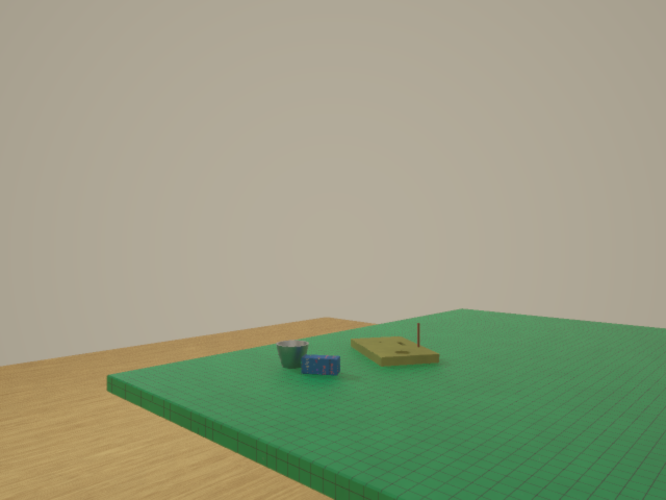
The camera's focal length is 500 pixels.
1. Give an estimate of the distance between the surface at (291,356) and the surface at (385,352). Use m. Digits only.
0.18
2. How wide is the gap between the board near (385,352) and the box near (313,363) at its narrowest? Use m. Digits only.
0.08
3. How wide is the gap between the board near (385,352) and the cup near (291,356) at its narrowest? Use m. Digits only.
0.13
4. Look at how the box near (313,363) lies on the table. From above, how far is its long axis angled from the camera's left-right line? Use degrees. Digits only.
12
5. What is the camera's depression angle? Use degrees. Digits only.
1
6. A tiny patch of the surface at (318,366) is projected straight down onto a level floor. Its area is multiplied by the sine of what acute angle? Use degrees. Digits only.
0
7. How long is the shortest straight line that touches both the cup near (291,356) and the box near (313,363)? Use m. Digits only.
0.01
